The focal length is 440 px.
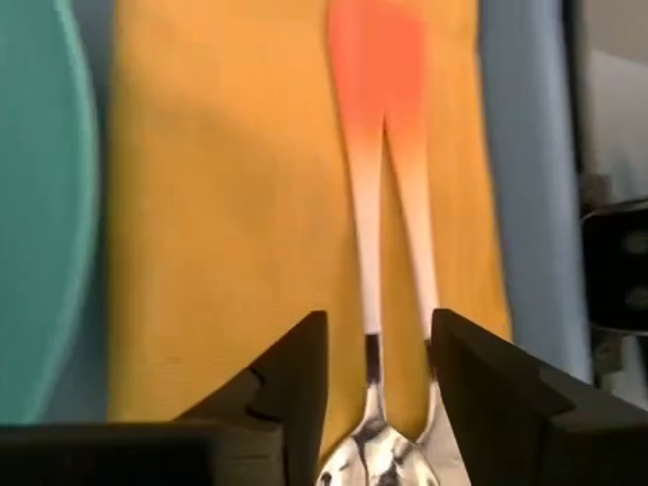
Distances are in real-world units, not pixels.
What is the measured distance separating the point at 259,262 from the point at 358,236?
0.03 metres

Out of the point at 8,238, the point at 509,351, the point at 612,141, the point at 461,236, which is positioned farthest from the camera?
the point at 612,141

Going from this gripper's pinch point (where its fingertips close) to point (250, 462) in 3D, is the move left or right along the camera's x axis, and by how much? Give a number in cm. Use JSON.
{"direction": "left", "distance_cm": 2.1}

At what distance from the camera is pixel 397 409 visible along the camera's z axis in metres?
0.14

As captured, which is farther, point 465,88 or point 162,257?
point 465,88

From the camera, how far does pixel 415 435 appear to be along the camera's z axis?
0.14 meters

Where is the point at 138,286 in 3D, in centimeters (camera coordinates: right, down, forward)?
(-5.0, 1.2, 11.9)

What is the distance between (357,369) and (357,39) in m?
0.11

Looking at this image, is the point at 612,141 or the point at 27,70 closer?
the point at 27,70

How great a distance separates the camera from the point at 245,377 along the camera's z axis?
72mm

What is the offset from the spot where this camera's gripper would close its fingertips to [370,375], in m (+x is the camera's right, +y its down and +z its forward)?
(0.001, 0.020, 0.024)

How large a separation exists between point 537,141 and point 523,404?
4.33 inches

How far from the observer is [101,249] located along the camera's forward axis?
0.13 m

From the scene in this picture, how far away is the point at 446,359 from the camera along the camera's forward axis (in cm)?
9.3

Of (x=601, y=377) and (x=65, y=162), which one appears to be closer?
(x=65, y=162)

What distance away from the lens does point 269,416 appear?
5.9cm

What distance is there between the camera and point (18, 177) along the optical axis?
0.391ft

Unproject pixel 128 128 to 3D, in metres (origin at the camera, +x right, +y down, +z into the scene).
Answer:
(-0.054, -0.032, 0.124)

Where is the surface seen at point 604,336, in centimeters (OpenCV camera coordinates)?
(10.9, 3.6, 16.5)

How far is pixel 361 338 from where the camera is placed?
0.439 ft

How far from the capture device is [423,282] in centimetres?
14.0

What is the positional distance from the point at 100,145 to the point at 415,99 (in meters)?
0.10

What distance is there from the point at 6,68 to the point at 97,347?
0.08 m

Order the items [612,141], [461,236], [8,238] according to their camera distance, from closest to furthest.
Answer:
[8,238] → [461,236] → [612,141]

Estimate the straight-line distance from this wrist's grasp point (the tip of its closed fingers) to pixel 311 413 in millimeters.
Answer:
35

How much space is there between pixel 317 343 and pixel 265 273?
0.146 feet

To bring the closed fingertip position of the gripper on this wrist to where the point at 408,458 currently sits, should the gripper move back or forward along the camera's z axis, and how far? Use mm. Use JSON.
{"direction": "forward", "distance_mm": 23}
